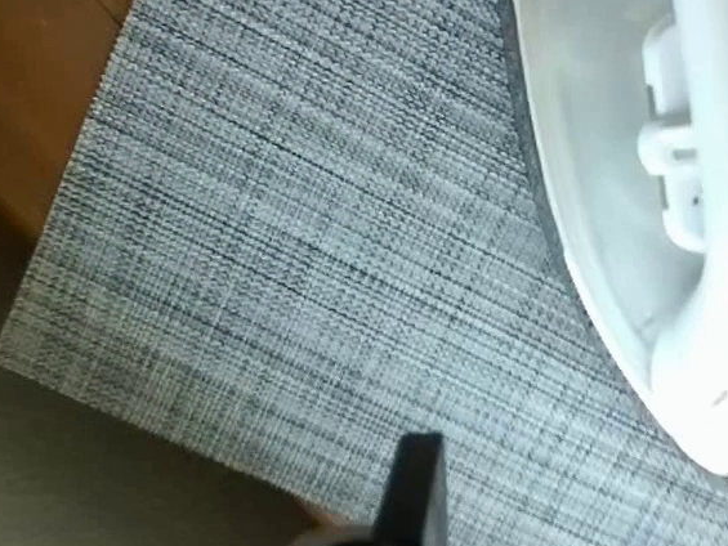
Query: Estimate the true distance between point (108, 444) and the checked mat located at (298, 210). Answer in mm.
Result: 128 mm.
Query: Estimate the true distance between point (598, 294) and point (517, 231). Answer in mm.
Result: 48 mm.
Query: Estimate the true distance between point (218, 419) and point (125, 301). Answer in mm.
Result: 58 mm.
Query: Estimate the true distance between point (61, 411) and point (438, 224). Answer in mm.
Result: 172 mm.
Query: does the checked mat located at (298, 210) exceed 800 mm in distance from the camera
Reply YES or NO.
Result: NO.
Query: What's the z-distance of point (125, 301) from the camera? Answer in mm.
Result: 387 mm.
